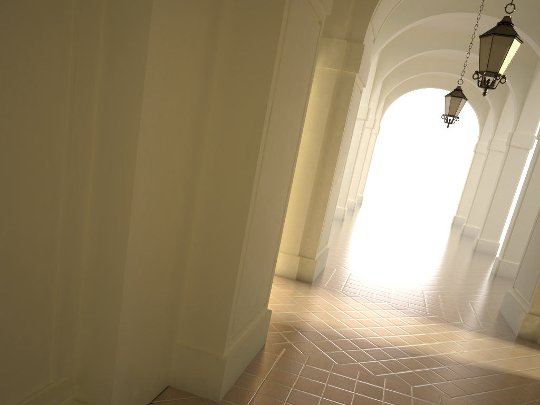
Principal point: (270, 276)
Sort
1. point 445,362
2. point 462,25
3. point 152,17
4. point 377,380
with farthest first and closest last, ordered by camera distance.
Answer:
point 462,25, point 445,362, point 377,380, point 152,17

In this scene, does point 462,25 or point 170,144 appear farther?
point 462,25

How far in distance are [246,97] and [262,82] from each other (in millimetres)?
172

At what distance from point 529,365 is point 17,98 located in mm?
6789

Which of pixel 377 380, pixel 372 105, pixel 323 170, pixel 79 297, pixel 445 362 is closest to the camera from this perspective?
pixel 79 297

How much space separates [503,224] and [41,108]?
16.0m

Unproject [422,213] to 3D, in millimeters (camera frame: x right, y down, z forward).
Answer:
(8380, -3434, 25436)

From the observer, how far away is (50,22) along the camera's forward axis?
2.35 meters

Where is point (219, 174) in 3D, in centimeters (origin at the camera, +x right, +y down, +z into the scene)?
(-41, -82, 372)

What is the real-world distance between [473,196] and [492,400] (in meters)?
16.0

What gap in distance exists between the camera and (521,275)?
8.36 metres

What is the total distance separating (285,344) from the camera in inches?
221

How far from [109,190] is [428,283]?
27.8 feet

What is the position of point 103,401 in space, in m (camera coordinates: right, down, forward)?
(-1.18, 0.89, 3.29)

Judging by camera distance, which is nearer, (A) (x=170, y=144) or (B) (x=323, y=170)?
(A) (x=170, y=144)

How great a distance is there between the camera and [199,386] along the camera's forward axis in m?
4.16

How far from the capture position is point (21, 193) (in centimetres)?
245

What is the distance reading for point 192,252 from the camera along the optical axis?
155 inches

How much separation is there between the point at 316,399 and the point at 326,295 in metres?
3.49

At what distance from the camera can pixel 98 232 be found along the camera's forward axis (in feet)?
9.80

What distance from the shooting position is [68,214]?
2794 millimetres

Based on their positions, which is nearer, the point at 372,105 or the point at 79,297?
the point at 79,297

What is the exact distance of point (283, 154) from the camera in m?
4.31
